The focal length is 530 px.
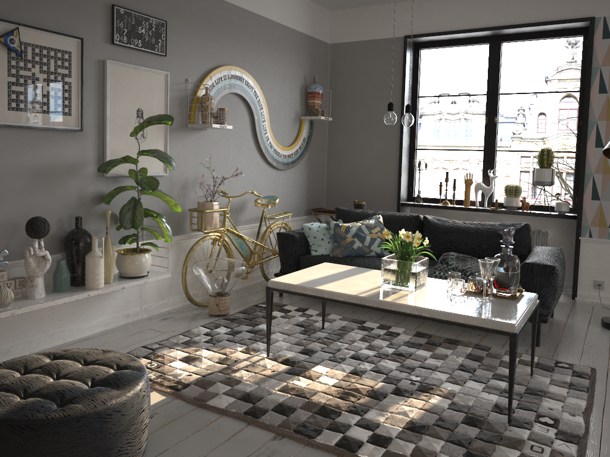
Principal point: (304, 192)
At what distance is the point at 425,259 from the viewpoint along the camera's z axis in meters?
3.15

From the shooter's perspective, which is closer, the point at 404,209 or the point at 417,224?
the point at 417,224

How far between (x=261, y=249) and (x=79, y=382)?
2.92 m

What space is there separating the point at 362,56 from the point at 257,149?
1830mm

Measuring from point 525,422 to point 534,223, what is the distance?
3281mm

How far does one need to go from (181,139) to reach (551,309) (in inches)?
121

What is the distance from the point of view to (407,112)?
10.3ft

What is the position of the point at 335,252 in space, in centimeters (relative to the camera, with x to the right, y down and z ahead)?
(26, 52, 461)

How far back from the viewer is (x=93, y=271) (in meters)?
3.32

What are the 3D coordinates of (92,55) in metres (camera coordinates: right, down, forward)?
(-1.43, -0.92, 3.54)

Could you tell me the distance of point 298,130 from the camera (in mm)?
5787

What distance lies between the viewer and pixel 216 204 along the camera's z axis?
4263 millimetres

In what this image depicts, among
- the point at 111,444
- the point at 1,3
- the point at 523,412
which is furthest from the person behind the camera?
the point at 1,3

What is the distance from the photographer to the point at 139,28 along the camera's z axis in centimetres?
383

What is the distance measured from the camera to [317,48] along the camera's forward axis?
6.03 m

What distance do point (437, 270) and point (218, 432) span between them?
7.30 ft

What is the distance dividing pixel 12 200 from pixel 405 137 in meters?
4.00

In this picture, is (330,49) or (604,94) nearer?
(604,94)

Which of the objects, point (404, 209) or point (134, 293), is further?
point (404, 209)

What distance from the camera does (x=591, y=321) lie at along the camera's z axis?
4.29 meters

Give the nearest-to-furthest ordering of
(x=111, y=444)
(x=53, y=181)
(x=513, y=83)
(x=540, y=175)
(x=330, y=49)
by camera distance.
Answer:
1. (x=111, y=444)
2. (x=53, y=181)
3. (x=540, y=175)
4. (x=330, y=49)
5. (x=513, y=83)

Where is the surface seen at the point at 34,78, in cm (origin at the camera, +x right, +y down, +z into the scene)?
(-163, -69, 319)

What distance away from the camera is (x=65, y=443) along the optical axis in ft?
6.04
